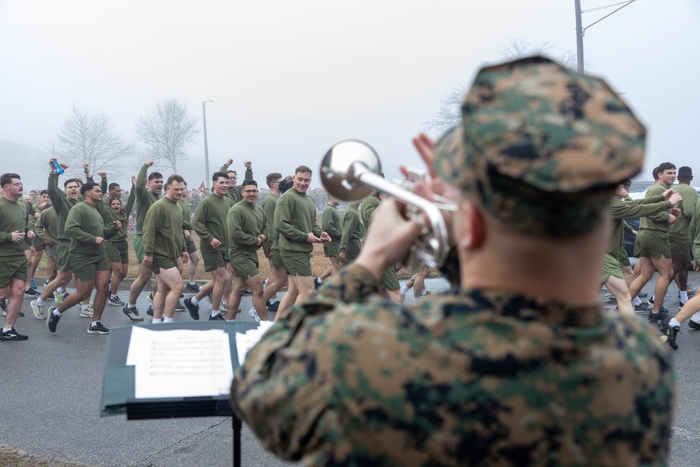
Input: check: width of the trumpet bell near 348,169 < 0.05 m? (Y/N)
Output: N.
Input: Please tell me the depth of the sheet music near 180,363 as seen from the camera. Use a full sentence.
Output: From the lens, the sheet music near 180,363 is about 1.99 m away.
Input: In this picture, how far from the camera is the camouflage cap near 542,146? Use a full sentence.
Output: Seen from the camera, the camouflage cap near 542,146 lies at a depth of 1.49 m.
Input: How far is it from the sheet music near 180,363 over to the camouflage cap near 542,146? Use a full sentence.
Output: The actual distance between the sheet music near 180,363 and the camouflage cap near 542,146 is close to 0.90 m.
